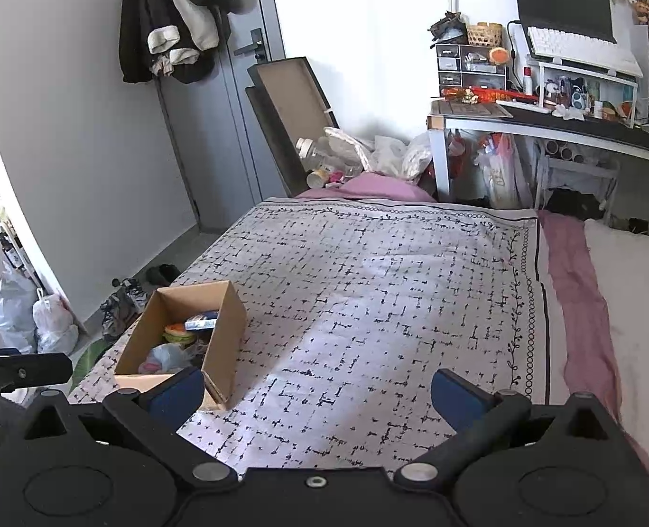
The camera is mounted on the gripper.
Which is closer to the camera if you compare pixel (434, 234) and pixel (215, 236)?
pixel (434, 234)
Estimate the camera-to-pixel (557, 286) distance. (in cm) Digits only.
55
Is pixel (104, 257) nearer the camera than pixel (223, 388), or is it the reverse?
pixel (223, 388)
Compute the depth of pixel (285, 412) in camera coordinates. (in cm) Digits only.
45
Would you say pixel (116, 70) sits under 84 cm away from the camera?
No
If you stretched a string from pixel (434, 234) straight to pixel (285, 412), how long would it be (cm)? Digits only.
49
